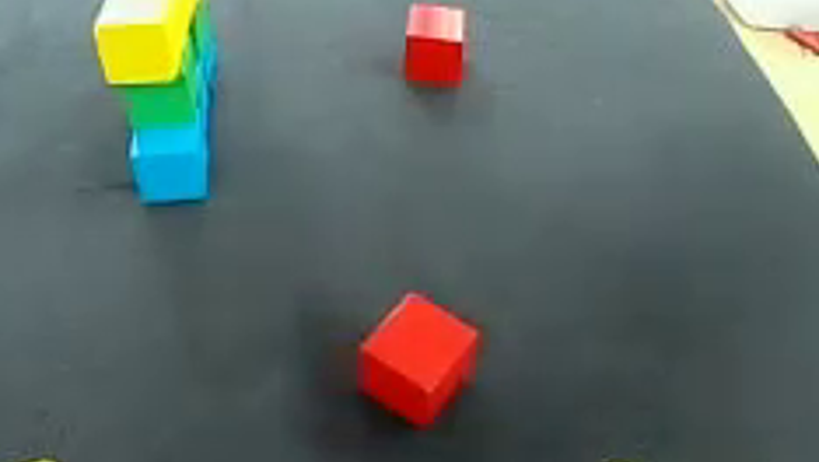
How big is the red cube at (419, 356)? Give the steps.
Physical size ≈ 4.1 cm
Edge pixels: (381, 405), (453, 315)
Apparent size = sqrt((453 - 381)^2 + (405 - 315)^2) = 115 px
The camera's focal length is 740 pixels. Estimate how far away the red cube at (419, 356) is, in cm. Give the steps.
Distance from the camera = focal length * physical size / apparent size = 740 * 4.1 / 115 = 26.4 cm
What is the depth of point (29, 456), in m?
0.253
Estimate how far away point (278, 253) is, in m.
0.316
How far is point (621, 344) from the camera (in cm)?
27.9
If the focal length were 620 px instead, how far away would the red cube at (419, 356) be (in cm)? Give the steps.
Distance from the camera = focal length * physical size / apparent size = 620 * 4.1 / 115 = 22.1 cm
